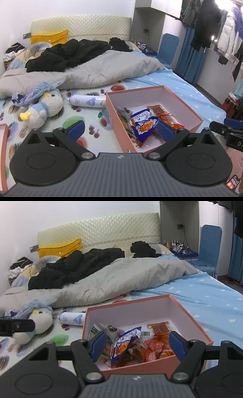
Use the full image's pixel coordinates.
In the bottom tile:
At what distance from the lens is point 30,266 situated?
4.748 ft

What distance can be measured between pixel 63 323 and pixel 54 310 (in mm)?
172

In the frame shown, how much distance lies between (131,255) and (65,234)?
1003 mm

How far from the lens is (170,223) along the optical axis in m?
1.95

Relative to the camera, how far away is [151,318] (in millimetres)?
613

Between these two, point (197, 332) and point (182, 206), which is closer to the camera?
point (197, 332)

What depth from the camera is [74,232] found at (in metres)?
1.84

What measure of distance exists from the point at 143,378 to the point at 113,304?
0.52 metres

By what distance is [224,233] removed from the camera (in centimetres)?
166.7

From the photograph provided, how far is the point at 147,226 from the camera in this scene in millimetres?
1928

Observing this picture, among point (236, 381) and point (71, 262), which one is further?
point (71, 262)

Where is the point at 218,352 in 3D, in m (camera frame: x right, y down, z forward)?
(0.059, 0.034, 0.073)

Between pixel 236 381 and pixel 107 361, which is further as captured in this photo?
pixel 107 361

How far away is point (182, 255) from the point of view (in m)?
1.81

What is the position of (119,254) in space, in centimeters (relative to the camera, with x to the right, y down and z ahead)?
(-2.1, -34.5, 109.8)

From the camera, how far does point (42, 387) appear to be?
4.6 cm

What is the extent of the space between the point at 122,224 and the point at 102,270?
1.25 m
